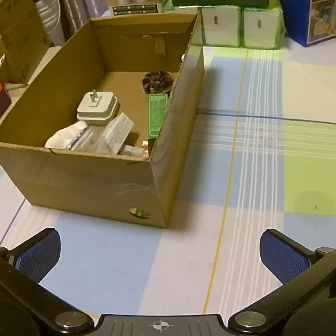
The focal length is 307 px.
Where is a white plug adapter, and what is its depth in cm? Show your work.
Location: (98, 107)
Edge pixels: (78, 106), (118, 110)
Apparent span = sqrt((118 - 78)**2 + (110 - 106)**2) = 40 px
Actual span ~ 7.0 cm
Depth = focal length * actual span / apparent span = 307 * 7.0 / 40 = 53.7 cm
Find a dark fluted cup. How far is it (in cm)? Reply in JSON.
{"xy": [157, 82], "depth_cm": 52.4}
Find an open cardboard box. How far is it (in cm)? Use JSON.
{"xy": [88, 178], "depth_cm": 32.5}
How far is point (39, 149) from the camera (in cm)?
31.1
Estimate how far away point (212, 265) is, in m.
0.33
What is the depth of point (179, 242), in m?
0.36
